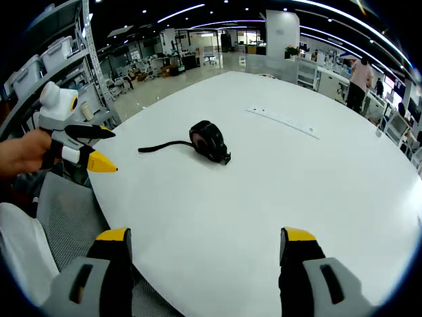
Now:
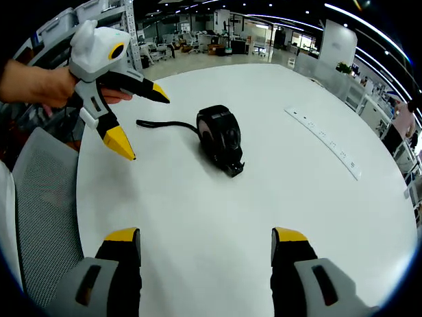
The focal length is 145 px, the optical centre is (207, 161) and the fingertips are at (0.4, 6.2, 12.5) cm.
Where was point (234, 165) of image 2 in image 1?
[224, 157]
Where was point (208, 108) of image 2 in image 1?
[196, 124]
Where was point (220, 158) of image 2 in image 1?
[215, 155]
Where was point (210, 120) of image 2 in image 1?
[201, 131]
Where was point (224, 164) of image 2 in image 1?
[218, 157]
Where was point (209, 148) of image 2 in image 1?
[205, 151]
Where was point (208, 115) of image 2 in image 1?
[198, 129]
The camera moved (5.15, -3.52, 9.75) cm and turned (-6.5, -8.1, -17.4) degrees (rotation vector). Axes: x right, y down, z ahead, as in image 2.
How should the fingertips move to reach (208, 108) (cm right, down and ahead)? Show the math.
In image 1: (196, 124)
Lens distortion: small
Corrected for the turn = (196, 124) rotated by (6.5, 8.1, 17.4) degrees = (231, 107)
Parallax in x = 231 - 208 = 23 px
Pixels from centre = 231 - 207 = 24 px
Depth = (focal length * move right - pixels from centre * move ahead) / parallax = (145 * 5.15 - 24 * 9.75) / 23 = (746.75 - 234) / 23 = 512.75 / 23 = 22.3 cm
Right of the camera ≈ 0.2 cm
Down from the camera ≈ -8.6 cm
From the fingertips = (right, down, depth) - fingertips = (0.2, -8.6, 22.3) - (0.4, 6.2, 12.5) = (-0.2, -14.8, 9.8) cm
Between the fingers? no
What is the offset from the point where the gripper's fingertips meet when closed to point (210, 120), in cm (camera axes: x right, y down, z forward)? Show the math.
In image 1: (201, 131)
Lens distortion: small
Corrected for the turn = (201, 131) rotated by (6.5, 8.1, 17.4) degrees = (234, 116)
Parallax in x = 234 - 210 = 24 px
Pixels from centre = 234 - 207 = 27 px
Depth = (focal length * move right - pixels from centre * move ahead) / parallax = (145 * 5.15 - 27 * 9.75) / 24 = (746.75 - 263.25) / 24 = 483.5 / 24 = 20.1 cm
Right of the camera ≈ 0.4 cm
Down from the camera ≈ -5.9 cm
From the fingertips = (right, down, depth) - fingertips = (0.4, -5.9, 20.1) - (0.4, 6.2, 12.5) = (0.0, -12.1, 7.6) cm
Between the fingers? no
